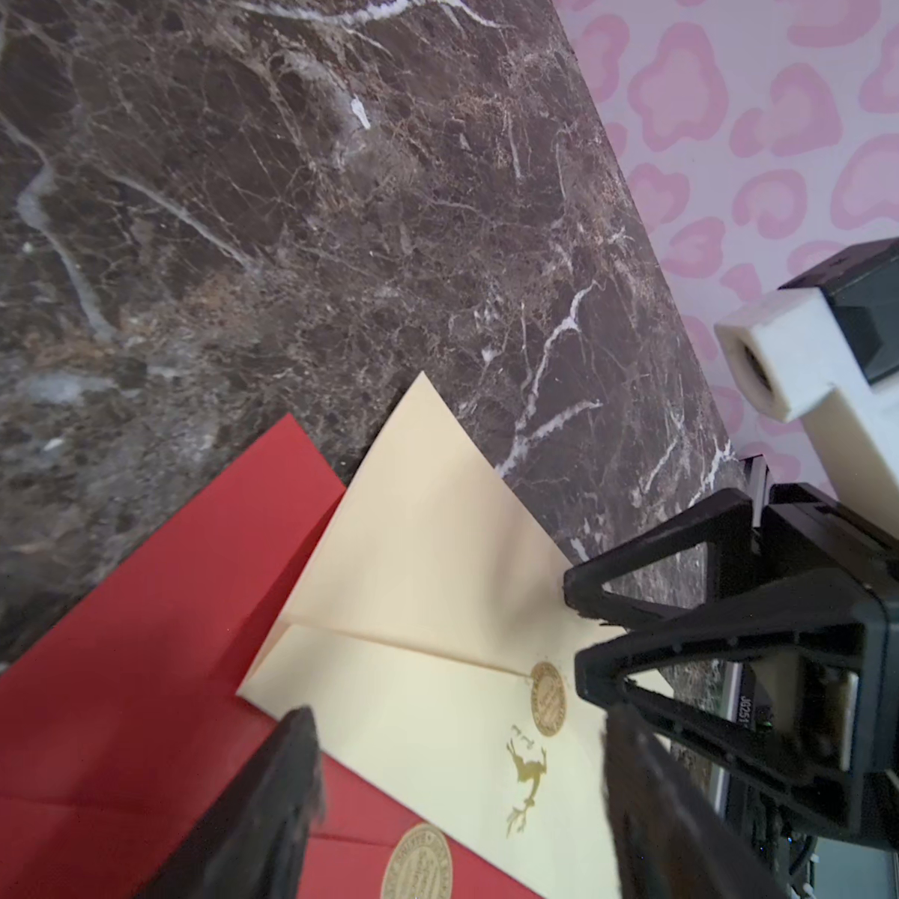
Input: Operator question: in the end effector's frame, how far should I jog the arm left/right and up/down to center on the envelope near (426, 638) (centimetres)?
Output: Left by 1.1cm, down by 3.3cm
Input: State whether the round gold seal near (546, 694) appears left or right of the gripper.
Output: Right
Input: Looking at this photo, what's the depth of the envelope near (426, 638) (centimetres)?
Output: 15.7cm
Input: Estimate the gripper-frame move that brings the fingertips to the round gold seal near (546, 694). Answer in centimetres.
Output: Right by 3.2cm, down by 7.9cm, forward by 7.1cm
